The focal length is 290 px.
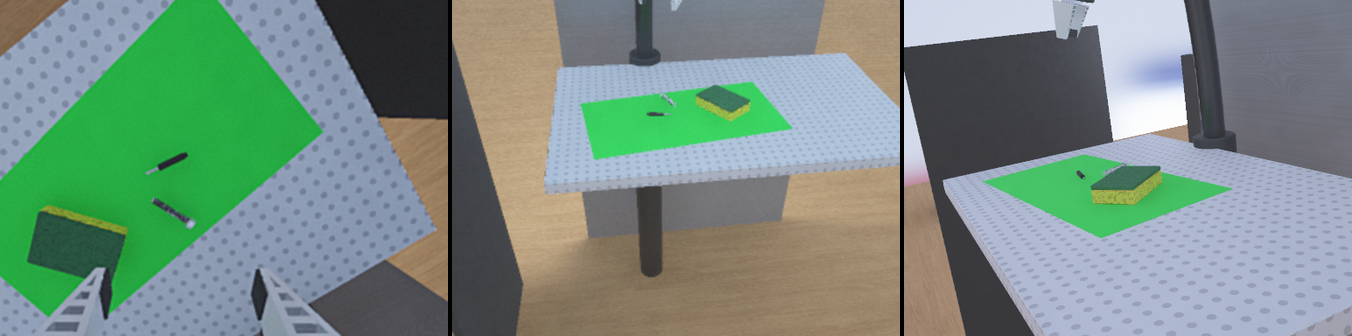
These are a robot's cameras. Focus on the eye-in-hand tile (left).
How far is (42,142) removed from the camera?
33.4 cm

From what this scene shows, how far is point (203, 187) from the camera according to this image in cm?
38.8

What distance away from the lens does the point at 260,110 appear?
1.262 ft

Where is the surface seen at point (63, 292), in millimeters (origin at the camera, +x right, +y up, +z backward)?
(-231, -179, -374)

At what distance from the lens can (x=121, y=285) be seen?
39.0cm

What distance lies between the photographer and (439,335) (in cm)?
56.6

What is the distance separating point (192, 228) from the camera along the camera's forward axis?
15.56 inches

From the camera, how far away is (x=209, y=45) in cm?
35.7

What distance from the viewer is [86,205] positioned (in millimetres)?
360

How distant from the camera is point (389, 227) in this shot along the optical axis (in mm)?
452
